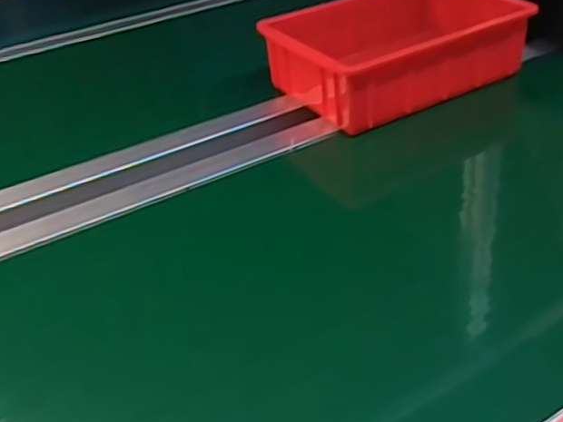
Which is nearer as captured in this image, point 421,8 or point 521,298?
point 421,8

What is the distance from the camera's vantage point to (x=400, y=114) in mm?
776

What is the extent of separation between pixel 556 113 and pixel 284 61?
703 millimetres

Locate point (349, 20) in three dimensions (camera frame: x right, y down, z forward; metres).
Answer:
(0.094, -0.264, 0.904)

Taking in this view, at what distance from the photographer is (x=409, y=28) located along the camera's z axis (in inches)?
39.15

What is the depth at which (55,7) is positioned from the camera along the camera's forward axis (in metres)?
2.429

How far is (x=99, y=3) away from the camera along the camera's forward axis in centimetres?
248.7

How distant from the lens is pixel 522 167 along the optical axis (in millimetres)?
1428

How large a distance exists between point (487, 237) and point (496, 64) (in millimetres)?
413

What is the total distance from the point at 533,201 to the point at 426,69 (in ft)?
2.751

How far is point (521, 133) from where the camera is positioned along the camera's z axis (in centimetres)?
138.2

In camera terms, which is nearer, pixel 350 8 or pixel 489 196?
pixel 350 8

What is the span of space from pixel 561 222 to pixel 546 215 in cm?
3.7

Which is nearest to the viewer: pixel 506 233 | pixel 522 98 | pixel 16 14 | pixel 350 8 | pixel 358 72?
pixel 358 72

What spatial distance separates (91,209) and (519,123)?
3.219 feet

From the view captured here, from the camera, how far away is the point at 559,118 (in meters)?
1.281

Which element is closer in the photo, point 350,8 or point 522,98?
point 350,8

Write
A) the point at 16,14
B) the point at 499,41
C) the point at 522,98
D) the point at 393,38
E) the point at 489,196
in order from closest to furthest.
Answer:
the point at 499,41 → the point at 393,38 → the point at 489,196 → the point at 522,98 → the point at 16,14

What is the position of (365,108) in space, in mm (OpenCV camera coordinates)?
(95, -116, 734)

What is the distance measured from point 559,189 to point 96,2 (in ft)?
6.036

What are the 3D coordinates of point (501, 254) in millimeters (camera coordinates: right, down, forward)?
(534, 105, 1569)

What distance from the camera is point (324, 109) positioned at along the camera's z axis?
0.771 meters

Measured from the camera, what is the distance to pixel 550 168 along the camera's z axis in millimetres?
1376
